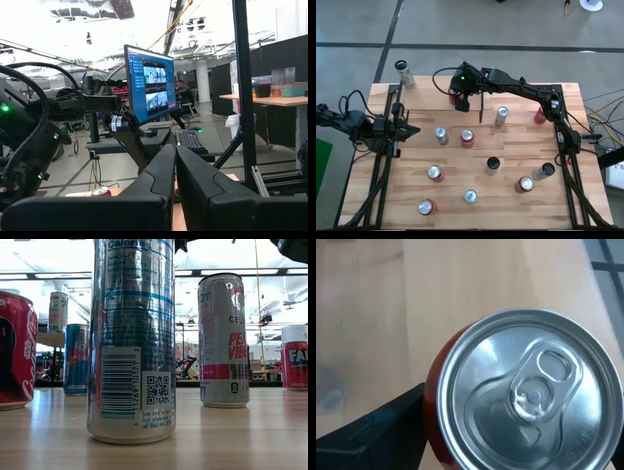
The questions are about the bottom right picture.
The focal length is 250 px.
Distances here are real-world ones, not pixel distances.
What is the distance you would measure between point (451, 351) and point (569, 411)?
44 mm

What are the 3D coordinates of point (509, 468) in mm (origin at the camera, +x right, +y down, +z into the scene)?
(12, 35, 77)

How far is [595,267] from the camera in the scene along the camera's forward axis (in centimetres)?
160.0

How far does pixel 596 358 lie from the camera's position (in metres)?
0.085

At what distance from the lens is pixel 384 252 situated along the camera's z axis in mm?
396

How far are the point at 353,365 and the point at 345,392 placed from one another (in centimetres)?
3.5

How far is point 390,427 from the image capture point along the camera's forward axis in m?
0.071

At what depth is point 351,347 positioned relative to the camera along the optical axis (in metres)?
0.340

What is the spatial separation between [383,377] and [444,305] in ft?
0.531

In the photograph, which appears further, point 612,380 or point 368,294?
point 368,294

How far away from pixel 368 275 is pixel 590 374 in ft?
1.213

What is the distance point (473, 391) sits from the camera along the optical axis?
0.270ft

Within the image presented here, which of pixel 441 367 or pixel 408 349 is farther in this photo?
pixel 408 349

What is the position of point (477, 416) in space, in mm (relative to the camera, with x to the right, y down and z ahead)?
(3, 20, 81)

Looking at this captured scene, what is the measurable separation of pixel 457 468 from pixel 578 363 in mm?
53

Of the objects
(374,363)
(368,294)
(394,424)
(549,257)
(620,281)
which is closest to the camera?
(394,424)

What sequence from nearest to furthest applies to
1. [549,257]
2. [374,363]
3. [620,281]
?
[549,257]
[374,363]
[620,281]

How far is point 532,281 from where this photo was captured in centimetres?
24.2

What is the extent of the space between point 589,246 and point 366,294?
5.751ft

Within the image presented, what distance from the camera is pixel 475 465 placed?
0.253ft

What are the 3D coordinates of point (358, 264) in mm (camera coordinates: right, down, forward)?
(-162, -132, 382)

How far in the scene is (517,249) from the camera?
0.253 metres

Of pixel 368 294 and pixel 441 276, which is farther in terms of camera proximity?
pixel 368 294
